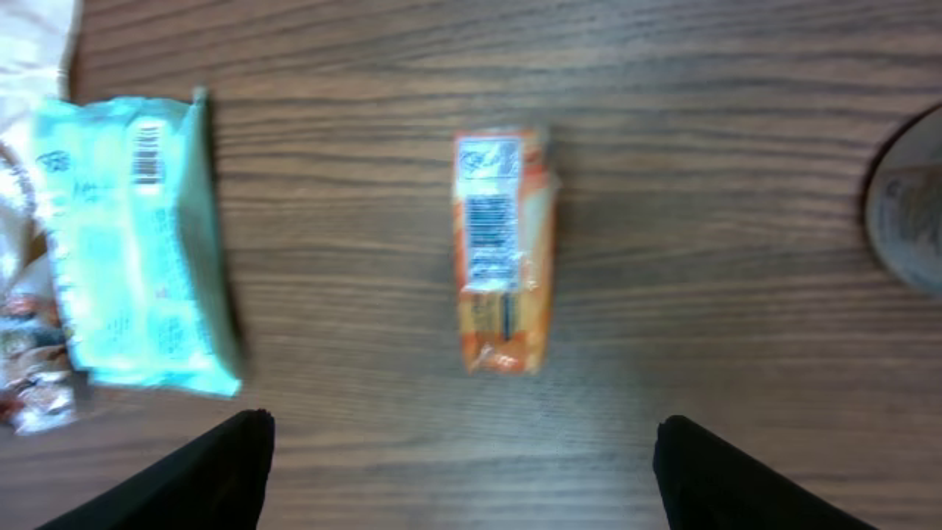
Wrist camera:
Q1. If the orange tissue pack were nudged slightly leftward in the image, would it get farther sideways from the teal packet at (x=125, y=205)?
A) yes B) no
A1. B

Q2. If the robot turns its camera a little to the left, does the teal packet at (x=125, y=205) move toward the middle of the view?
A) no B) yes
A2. B

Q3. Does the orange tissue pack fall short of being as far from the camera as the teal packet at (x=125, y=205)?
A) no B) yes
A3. B

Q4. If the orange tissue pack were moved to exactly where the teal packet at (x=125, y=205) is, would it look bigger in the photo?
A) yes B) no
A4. B

